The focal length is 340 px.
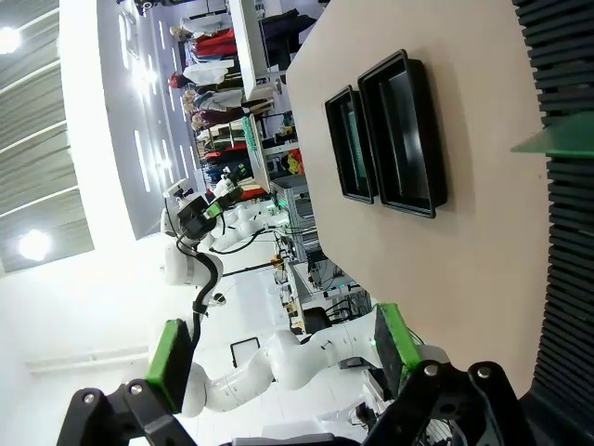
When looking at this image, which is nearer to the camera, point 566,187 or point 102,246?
point 566,187

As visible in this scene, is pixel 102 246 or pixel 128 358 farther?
pixel 128 358

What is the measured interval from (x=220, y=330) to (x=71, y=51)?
12.975 feet

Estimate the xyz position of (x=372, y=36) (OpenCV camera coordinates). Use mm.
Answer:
(106, -275, 414)

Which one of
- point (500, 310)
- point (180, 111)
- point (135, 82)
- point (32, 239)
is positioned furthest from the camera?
point (180, 111)

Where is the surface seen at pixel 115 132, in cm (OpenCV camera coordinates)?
(-228.8, -123.4, 367.9)

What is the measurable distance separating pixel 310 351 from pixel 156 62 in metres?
5.941

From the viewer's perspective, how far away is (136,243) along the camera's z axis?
12.727 feet

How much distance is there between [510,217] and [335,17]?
1.500ft

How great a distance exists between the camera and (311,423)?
1.293 meters

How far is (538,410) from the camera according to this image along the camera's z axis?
210 mm

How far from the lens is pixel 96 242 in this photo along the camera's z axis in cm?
373.6

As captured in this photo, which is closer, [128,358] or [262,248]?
[262,248]

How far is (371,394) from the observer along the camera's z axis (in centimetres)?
117.9

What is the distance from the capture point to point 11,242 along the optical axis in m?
3.498

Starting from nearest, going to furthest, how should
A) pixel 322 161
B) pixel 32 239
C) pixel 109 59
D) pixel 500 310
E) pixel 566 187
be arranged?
pixel 566 187 < pixel 500 310 < pixel 322 161 < pixel 32 239 < pixel 109 59

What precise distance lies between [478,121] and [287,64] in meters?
2.595

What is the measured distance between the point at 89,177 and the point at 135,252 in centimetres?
110.4

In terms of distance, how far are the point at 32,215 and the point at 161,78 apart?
3347 mm

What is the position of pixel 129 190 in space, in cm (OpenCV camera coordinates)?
(-217.3, -52.6, 395.9)

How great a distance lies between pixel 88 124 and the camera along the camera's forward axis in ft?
11.168

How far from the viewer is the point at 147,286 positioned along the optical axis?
401.5 centimetres

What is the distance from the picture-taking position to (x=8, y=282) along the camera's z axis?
11.492 feet
